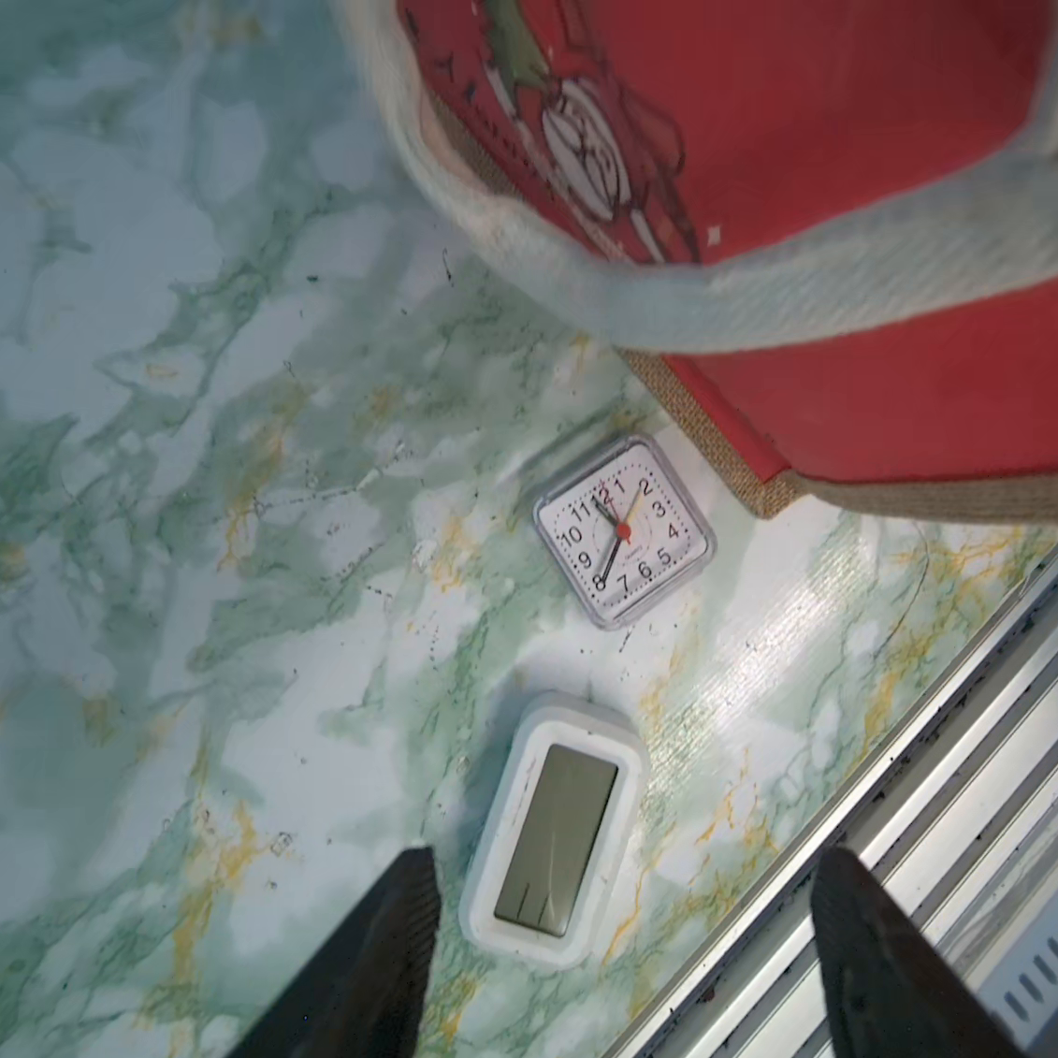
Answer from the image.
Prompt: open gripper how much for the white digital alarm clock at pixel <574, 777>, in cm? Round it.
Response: 5 cm

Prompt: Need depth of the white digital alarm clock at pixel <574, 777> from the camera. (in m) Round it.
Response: 0.24 m

